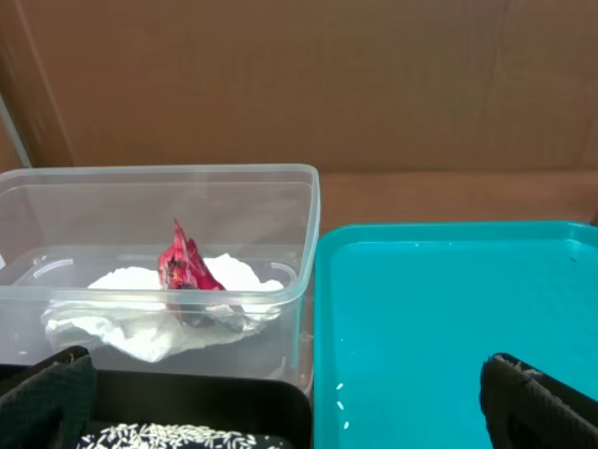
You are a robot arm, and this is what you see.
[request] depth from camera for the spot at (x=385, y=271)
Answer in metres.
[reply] 0.393 m
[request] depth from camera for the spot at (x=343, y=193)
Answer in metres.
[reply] 0.557 m
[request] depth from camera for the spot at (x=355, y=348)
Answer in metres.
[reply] 0.312 m
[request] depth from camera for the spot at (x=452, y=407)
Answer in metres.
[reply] 0.266 m
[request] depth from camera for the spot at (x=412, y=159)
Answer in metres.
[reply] 0.600 m
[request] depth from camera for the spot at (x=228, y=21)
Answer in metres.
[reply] 0.532 m
